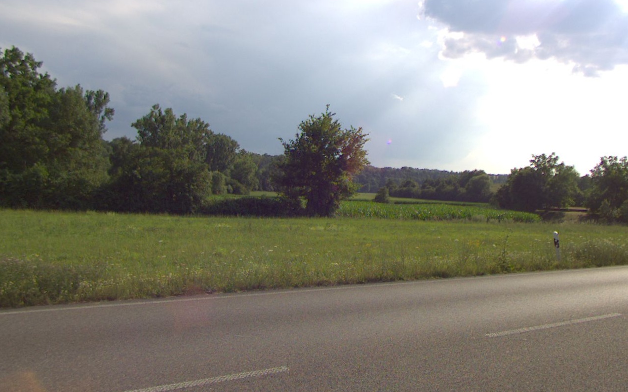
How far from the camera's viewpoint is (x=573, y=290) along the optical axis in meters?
9.56

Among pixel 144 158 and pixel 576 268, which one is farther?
pixel 144 158

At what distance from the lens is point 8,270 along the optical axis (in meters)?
7.20

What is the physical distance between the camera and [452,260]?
1233cm

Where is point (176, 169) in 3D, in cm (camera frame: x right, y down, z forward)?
(-1114, -200, 3893)

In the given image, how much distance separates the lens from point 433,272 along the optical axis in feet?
37.7

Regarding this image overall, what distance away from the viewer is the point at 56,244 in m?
12.1

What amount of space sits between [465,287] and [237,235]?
8.83 m

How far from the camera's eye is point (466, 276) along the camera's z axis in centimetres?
1109

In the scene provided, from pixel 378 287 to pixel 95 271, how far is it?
16.9 feet

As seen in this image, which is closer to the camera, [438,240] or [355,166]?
[438,240]

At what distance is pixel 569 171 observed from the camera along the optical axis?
75.7 metres

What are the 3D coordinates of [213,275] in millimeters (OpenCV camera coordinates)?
(-1889, 1442, 9015)

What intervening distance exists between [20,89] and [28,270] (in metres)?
47.1

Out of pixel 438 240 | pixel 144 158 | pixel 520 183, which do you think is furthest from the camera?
pixel 520 183

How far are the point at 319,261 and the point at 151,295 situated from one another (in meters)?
4.19

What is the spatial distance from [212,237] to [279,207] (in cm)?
2528

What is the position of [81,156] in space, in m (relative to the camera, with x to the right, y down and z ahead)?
(-19.51, -3.21, 40.45)

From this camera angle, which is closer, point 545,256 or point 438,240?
point 545,256

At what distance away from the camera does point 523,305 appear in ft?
25.6

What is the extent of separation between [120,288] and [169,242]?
611 cm

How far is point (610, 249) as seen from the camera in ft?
53.4

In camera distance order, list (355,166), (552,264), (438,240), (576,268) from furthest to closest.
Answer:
(355,166) → (438,240) → (552,264) → (576,268)
